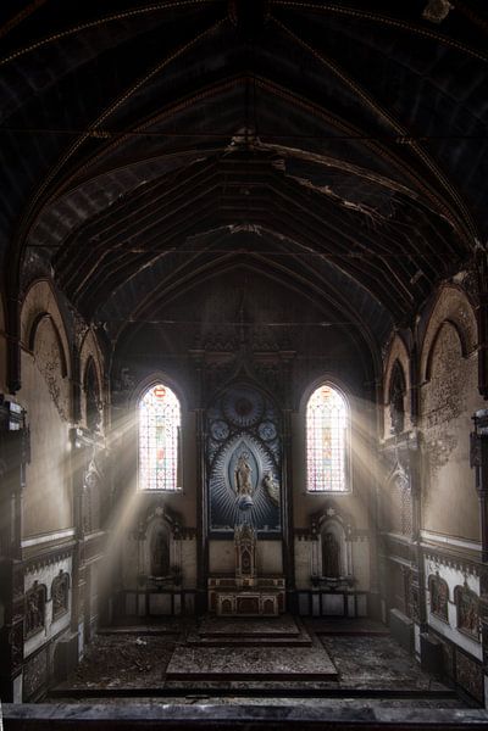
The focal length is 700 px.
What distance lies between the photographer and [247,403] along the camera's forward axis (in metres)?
21.1

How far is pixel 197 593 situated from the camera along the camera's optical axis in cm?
1997

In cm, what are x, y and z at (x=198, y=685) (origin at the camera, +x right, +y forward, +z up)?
(-92, 1393, -641)

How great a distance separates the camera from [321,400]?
2127cm

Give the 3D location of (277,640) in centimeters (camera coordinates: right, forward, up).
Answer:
(81, 1678, -663)

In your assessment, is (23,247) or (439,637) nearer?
(23,247)

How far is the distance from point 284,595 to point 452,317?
985 cm

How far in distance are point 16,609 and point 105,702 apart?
2811mm

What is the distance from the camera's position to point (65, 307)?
15719 mm

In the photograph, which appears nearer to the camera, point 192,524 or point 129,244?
point 129,244

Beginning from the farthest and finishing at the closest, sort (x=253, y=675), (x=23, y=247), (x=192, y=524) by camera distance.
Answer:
(x=192, y=524) > (x=253, y=675) > (x=23, y=247)

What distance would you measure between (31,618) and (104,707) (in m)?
9.41

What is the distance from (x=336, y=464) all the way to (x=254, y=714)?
669 inches

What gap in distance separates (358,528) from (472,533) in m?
7.79

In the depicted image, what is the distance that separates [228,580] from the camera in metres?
19.8

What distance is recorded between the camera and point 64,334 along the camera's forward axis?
51.0 feet

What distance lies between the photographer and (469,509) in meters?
13.0

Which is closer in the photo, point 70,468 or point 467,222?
point 467,222

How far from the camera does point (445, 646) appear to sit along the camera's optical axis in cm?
1430

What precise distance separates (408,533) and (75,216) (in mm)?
10907

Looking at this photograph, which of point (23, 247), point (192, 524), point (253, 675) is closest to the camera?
point (23, 247)

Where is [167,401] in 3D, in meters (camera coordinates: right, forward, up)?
(-2.32, 21.20, -1.10)

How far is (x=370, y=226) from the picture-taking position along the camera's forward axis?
51.9 feet
